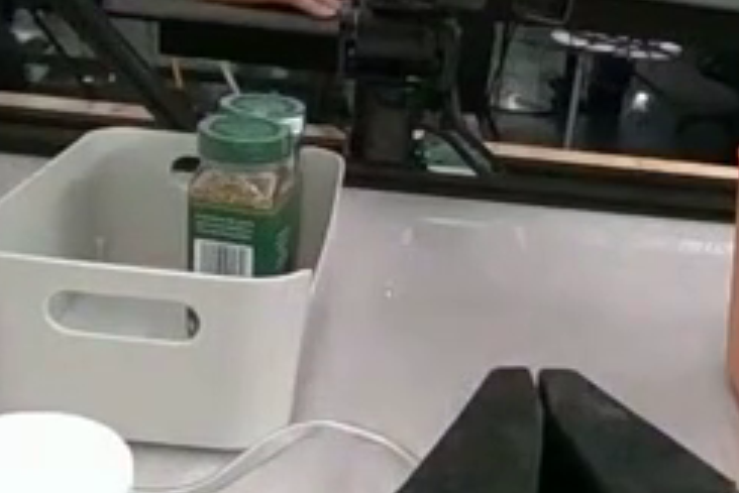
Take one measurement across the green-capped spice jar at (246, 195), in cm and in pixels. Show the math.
Real size ≈ 4.8 cm
Opposite edges: (189, 195), (292, 195)
Apparent size = 292 − 189 = 103 px
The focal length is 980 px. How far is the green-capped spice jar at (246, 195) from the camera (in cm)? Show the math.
Distance from the camera = focal length × real size / apparent size = 980 × 4.8 / 103 = 45.7 cm
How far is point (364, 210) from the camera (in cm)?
72.2
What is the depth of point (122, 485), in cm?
20.2
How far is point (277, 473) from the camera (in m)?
0.404
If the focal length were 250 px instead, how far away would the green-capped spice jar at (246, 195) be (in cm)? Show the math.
Distance from the camera = focal length × real size / apparent size = 250 × 4.8 / 103 = 11.7 cm
